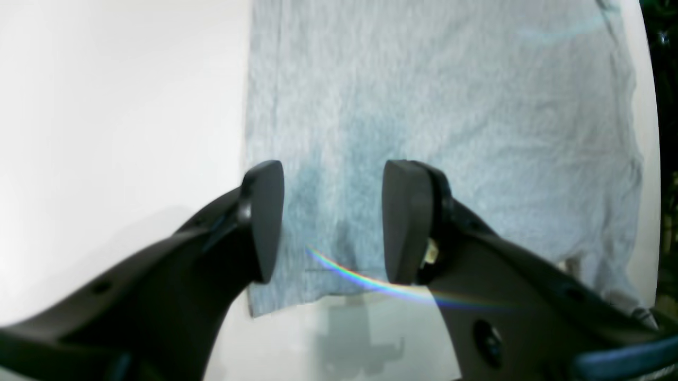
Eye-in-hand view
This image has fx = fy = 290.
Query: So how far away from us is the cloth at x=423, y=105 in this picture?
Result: 29.0 cm.
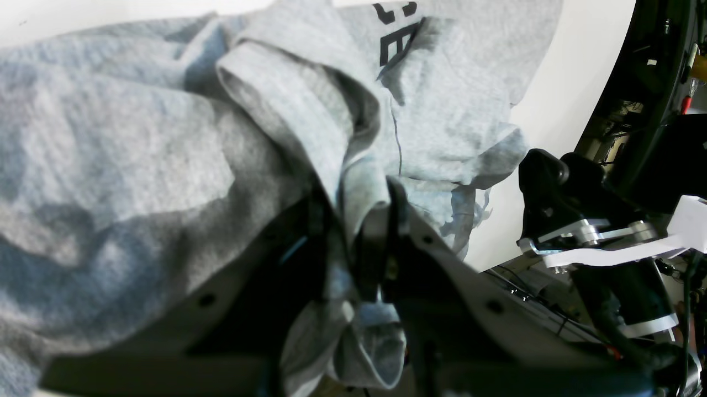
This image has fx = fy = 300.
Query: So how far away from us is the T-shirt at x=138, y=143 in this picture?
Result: 10.1 cm.
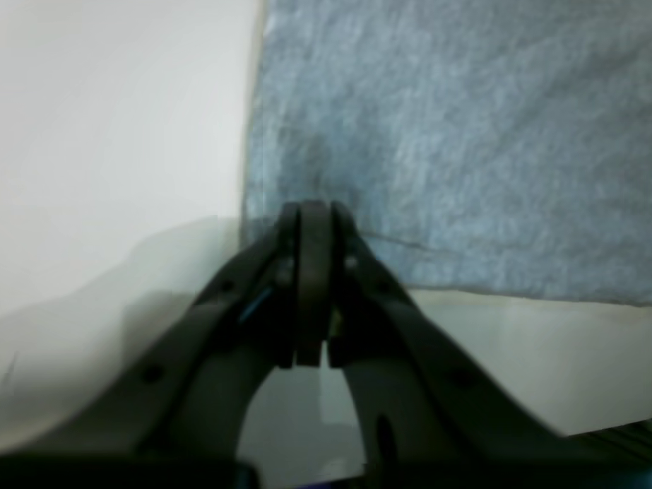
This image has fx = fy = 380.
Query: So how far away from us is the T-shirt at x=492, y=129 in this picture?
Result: 21.5 cm.
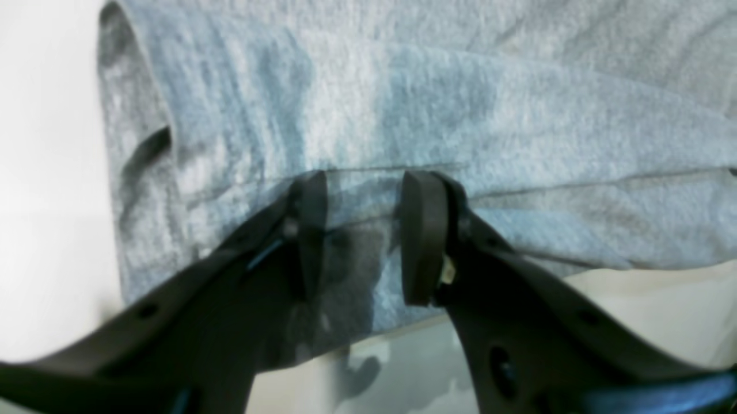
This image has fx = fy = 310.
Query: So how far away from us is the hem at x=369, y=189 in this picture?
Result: 11.9 cm.
